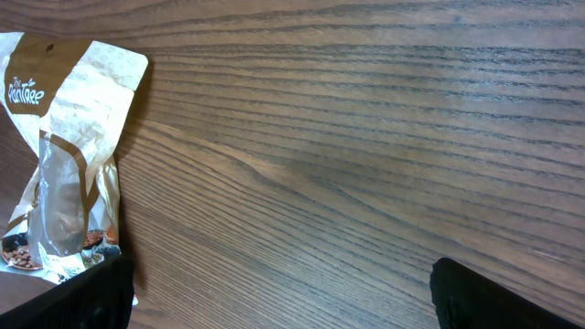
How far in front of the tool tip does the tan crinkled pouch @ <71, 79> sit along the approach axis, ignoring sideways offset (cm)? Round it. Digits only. 14
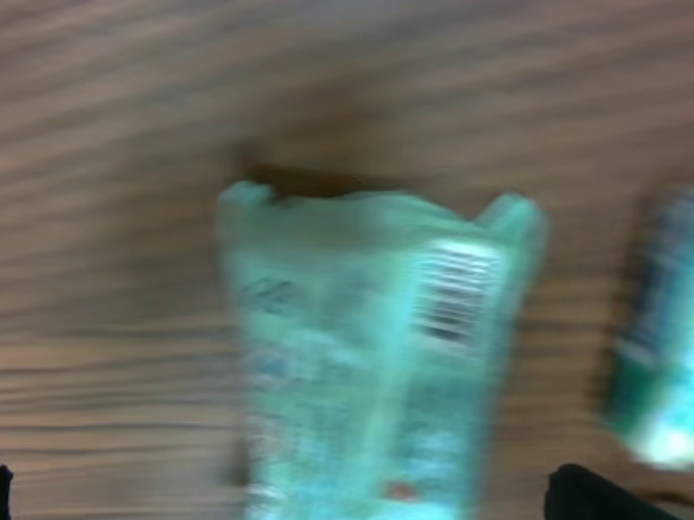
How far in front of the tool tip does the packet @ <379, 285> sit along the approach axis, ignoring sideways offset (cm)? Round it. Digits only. 5
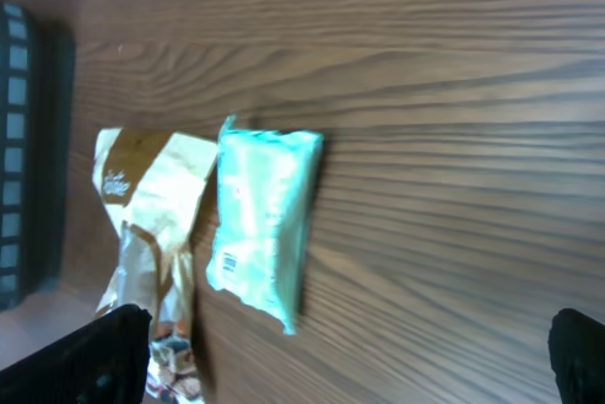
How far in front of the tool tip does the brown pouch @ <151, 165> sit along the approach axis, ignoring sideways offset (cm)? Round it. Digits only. 20
